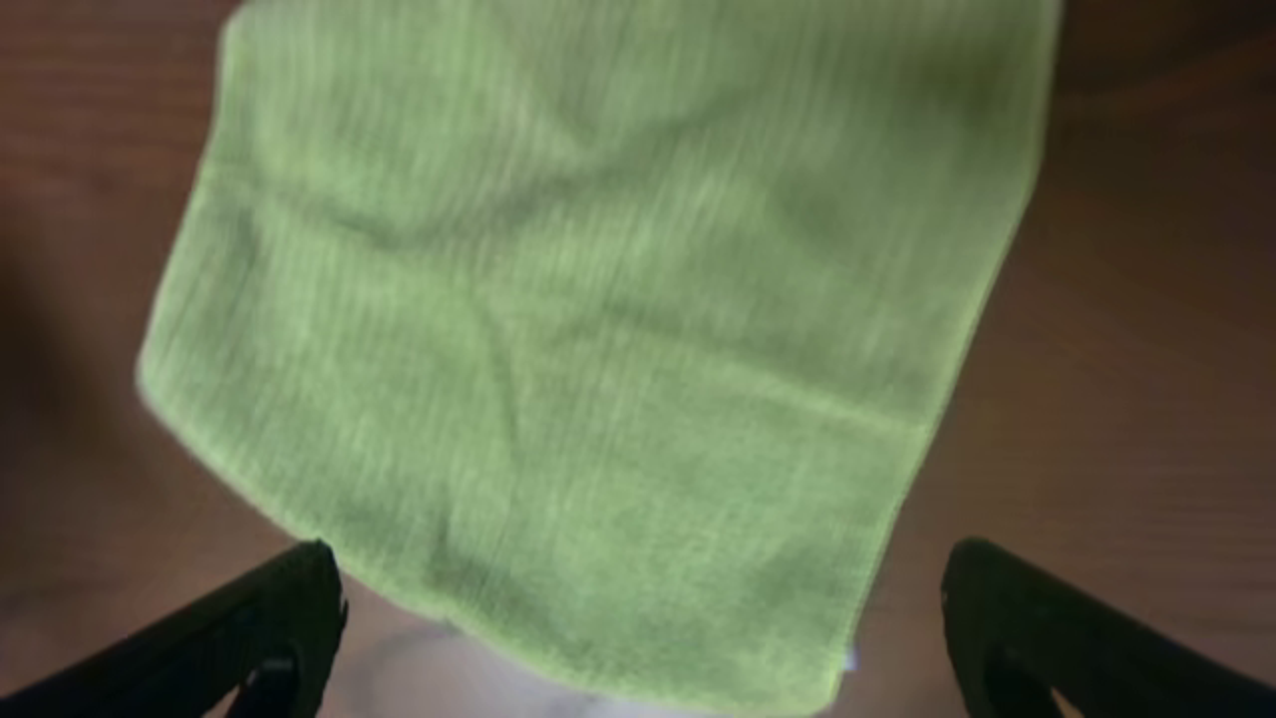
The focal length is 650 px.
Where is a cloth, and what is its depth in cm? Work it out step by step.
Position in the image: (595, 238)
Endpoints: (196, 183), (954, 379)
Apparent size = √((954 - 196)² + (379 - 183)²) = 783 px
Physical size ≈ 31.6 cm
Distance = focal length · physical size / apparent size = 650 · 31.6 / 783 = 26.2 cm
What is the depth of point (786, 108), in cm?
22.9
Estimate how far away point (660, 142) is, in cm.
23.8
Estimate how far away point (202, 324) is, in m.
0.281
